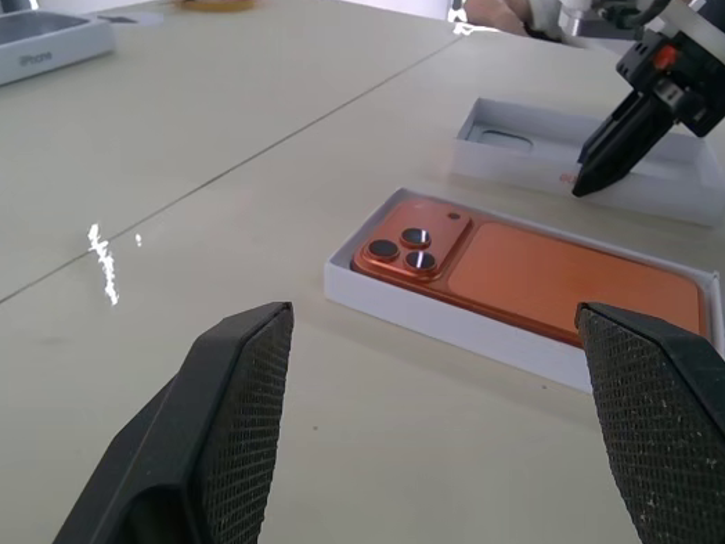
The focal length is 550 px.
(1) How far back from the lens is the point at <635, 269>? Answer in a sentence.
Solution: The depth is 27 centimetres.
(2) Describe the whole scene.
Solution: An orange phone with three camera lenses lies back-up in an open white box on a pale table. Behind it, a second gripper with a black tip reaches in from the right over another open white box. Two dark textured gripper fingers fill the foreground, and part of another box with "iPhone" on its side is visible at the upper left.
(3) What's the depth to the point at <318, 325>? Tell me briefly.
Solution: Approximately 26 centimetres.
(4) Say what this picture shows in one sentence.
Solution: A robot gripper's view of a pale tabletop shows an orange phone lying in an open white box, with another gripper reaching over a second white box behind it.
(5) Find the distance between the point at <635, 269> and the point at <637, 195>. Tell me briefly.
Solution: Close to 11 centimetres.
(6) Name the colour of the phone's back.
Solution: Orange
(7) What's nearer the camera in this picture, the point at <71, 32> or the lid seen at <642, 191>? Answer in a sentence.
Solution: The lid seen at <642, 191> is the nearer one.
